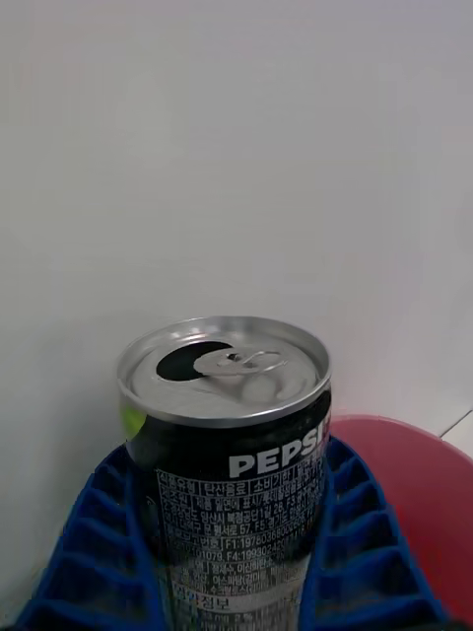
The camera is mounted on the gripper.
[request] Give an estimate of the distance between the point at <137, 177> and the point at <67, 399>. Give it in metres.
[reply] 0.091
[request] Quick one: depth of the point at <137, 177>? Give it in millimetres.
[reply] 134
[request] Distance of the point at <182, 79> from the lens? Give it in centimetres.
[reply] 12.9
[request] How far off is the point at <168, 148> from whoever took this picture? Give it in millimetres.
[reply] 136
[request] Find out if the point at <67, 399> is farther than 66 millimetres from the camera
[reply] yes
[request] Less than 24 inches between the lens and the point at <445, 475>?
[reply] yes
